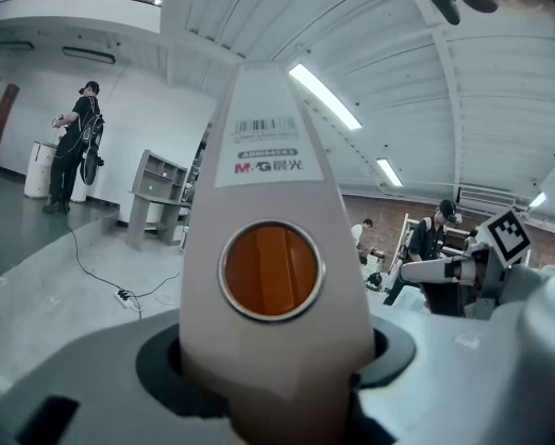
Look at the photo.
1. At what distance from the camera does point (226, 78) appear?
6.6 feet.
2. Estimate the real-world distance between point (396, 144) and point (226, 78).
10.4 feet.
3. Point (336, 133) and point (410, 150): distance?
4.8 feet.
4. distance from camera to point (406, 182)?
11.7 feet.
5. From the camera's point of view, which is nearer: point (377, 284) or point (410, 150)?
Point (410, 150).
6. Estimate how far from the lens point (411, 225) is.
10.8 feet.
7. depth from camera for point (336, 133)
9.2 feet.
